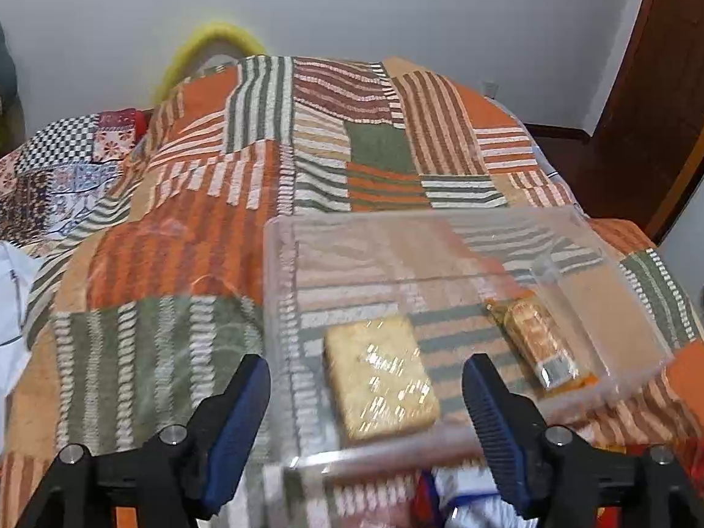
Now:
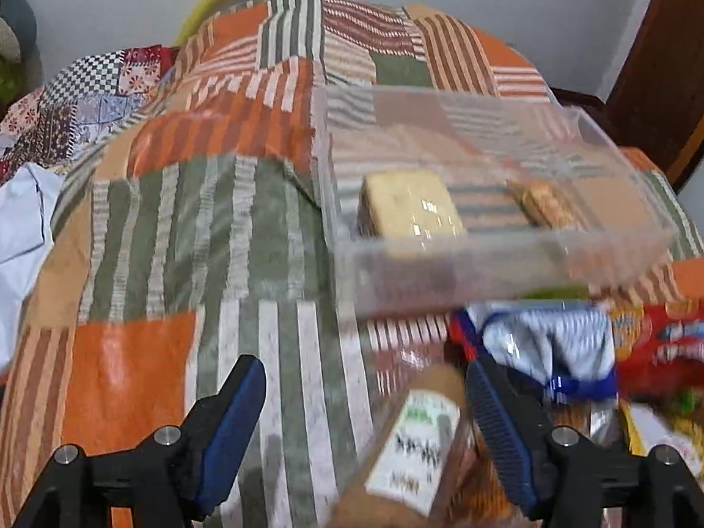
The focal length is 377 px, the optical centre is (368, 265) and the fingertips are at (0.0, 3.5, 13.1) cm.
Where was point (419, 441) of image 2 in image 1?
out of view
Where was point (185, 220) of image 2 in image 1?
[145, 368]
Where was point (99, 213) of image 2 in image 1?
[63, 347]
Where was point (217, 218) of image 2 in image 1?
[177, 369]
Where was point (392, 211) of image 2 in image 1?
[353, 376]
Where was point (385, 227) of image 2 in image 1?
[347, 395]
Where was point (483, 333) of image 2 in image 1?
[446, 515]
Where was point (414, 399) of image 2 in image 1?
out of view
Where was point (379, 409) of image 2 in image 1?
out of view
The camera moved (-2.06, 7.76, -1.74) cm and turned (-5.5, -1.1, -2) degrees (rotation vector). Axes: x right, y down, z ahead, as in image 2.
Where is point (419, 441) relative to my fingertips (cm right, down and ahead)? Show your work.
Same point in image 1: out of view, so can't triangulate
Depth ≈ 13.7 cm
Right of the camera ≈ 2.0 cm
Down from the camera ≈ 7.0 cm
Offset = (right, down, depth) − fingertips = (2.0, 7.0, 13.7) − (0.0, 3.5, 13.1) = (2.0, 3.5, 0.6) cm
Between the fingers? no
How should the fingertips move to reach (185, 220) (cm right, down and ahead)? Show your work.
Same point in image 1: (145, 368)
Lens distortion: too large to triangulate
Depth ≈ 24.7 cm
Right of the camera ≈ -13.2 cm
Down from the camera ≈ -3.2 cm
Offset = (right, down, depth) − fingertips = (-13.2, -3.2, 24.7) − (0.0, 3.5, 13.1) = (-13.2, -6.7, 11.6) cm
Between the fingers? no
